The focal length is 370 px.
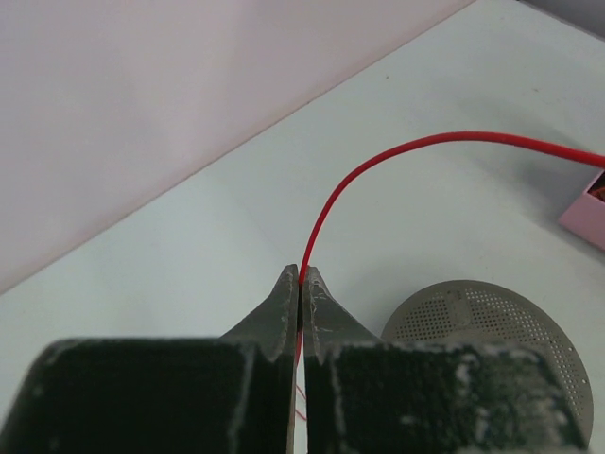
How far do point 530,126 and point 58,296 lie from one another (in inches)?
29.99

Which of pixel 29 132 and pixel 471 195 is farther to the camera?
pixel 471 195

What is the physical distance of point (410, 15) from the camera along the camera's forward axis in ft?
2.205

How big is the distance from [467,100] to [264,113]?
1.123 ft

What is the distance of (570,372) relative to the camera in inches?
13.86

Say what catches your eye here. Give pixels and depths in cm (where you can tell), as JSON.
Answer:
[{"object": "pink bin", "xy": [587, 213], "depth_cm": 45.2}, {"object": "red cable", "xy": [378, 161]}]

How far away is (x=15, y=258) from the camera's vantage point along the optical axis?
0.535 metres

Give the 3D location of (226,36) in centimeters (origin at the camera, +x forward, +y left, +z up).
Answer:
(49.1, 10.3, 24.9)

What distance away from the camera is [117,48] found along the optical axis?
0.425 meters

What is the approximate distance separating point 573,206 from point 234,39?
491 millimetres

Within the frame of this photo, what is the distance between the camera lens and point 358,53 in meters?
0.660

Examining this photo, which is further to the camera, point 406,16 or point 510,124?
point 406,16

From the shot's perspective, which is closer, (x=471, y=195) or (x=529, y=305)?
(x=529, y=305)

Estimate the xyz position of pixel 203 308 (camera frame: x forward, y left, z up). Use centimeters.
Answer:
(50.0, 13.6, -11.4)

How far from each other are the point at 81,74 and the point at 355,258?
401mm

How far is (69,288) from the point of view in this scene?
21.27 inches

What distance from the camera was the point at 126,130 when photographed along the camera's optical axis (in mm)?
499

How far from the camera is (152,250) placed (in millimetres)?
554
